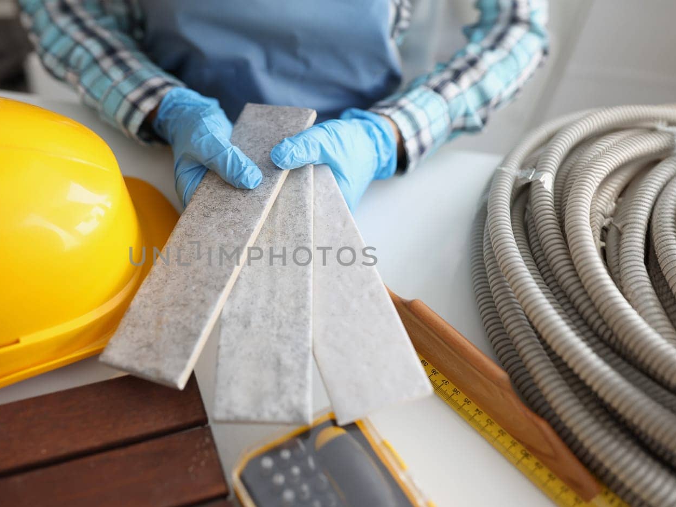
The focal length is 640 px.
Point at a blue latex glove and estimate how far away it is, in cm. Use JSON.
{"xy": [344, 150], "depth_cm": 62.5}
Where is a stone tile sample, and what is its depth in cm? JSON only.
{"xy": [202, 257], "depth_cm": 52.1}
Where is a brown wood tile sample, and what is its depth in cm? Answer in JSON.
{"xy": [73, 425], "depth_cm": 46.9}
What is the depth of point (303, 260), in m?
0.526
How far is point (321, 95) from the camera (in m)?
0.766
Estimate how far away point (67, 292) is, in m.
0.500
